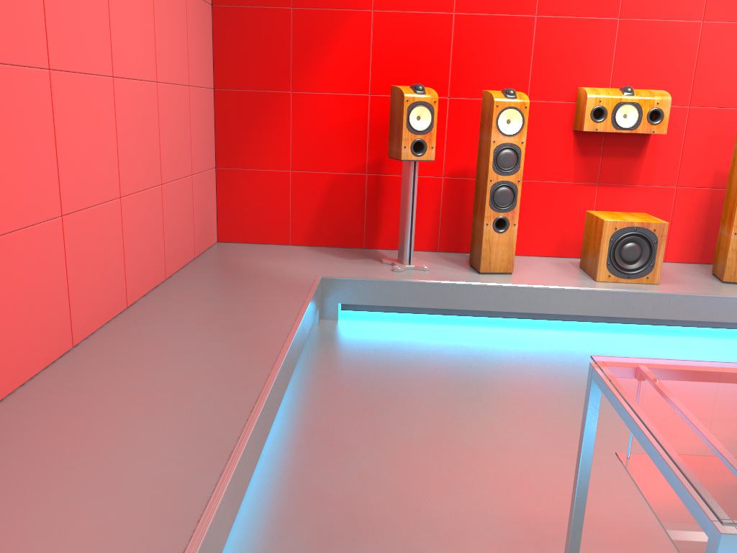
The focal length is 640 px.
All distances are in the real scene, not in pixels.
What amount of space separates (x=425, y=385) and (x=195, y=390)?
3.56 ft

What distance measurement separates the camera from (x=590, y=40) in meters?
3.92

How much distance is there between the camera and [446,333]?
347 centimetres

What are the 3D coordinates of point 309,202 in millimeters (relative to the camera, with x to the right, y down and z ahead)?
(-395, -490, 4243)

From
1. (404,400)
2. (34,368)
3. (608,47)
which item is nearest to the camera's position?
(34,368)

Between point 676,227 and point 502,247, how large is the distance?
1334 mm

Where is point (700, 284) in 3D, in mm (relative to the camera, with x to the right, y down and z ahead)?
(1922, 48, 3694)

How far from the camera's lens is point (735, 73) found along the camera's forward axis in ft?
12.9

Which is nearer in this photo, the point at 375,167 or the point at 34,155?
the point at 34,155

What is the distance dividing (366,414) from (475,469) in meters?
0.53

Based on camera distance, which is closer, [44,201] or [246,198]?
[44,201]

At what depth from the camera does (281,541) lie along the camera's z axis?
176 cm

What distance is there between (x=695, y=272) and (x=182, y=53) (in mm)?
3319

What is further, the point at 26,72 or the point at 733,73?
the point at 733,73

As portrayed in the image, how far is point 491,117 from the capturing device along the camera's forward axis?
11.6 feet

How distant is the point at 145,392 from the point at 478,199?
7.64 feet

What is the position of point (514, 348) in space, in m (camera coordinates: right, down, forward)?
(0.75, 0.37, 3.29)

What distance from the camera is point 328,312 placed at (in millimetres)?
3598

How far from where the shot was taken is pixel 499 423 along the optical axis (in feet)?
8.13

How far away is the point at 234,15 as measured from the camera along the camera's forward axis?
3968mm

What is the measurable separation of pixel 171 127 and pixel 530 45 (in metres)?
2.22

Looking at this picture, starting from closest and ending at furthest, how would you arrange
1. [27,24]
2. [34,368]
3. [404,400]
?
[27,24] < [34,368] < [404,400]

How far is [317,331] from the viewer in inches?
135
